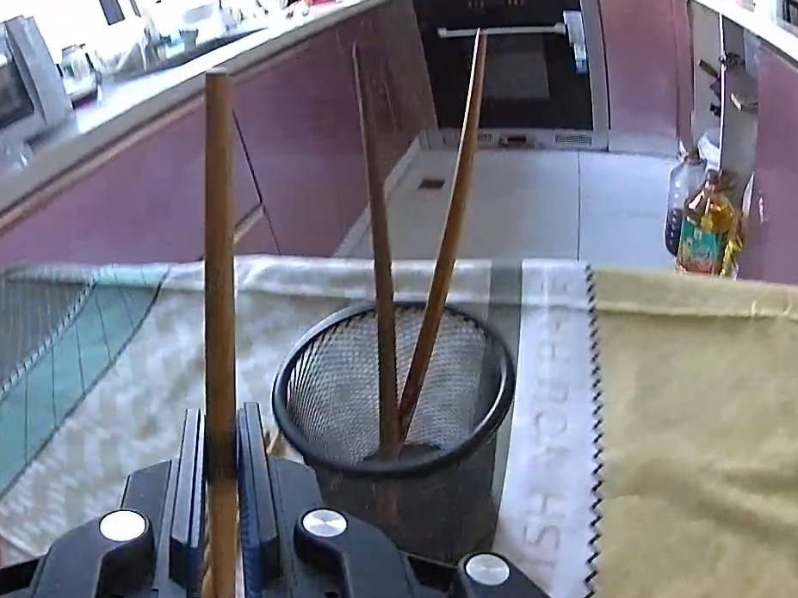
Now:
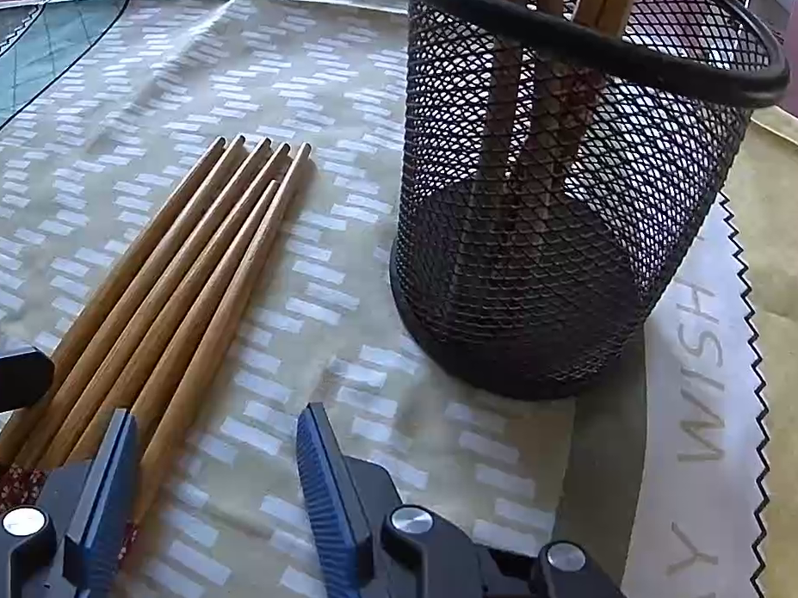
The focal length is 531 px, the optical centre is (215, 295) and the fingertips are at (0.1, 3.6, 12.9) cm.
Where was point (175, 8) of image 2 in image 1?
[194, 299]
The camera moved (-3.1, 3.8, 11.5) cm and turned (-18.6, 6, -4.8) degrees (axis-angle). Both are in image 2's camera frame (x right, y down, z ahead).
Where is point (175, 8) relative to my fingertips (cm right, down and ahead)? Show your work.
In image 1: (194, 299)
Lens distortion: too large to triangulate
Depth ≈ 28.9 cm
Right of the camera ≈ -2.5 cm
Down from the camera ≈ -17.5 cm
Offset = (right, down, depth) − fingertips = (-2.5, -17.5, 28.9) − (0.1, 3.6, 12.9) = (-2.6, -21.1, 16.0) cm
Between the fingers? no
